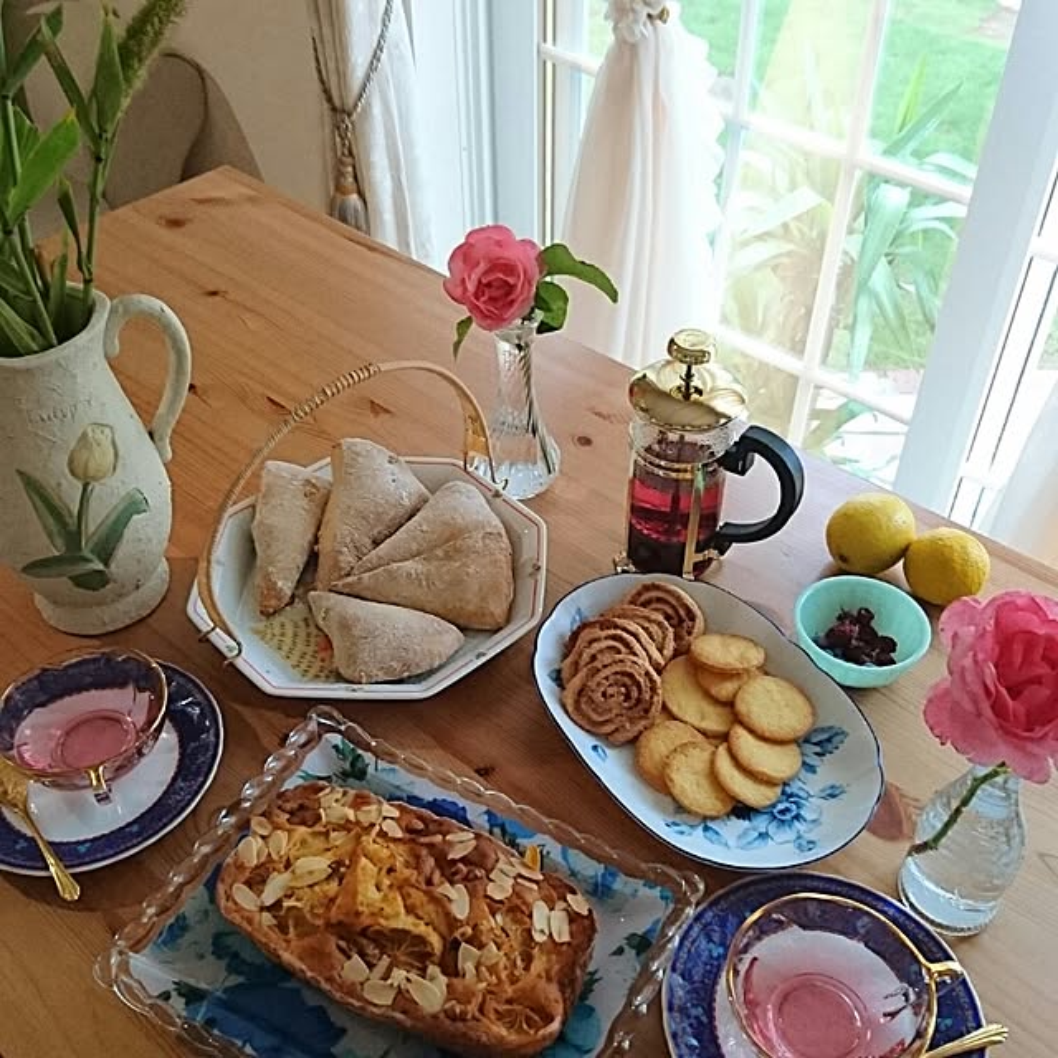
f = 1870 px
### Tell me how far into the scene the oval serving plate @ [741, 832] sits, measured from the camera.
44.1 in

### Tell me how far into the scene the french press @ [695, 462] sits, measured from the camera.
47.9 in

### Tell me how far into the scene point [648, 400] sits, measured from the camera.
47.0 in

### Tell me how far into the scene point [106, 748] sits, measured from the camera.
45.4 in

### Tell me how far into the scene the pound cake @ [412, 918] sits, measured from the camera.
40.9 in

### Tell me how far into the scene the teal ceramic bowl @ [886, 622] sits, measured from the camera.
49.0 in

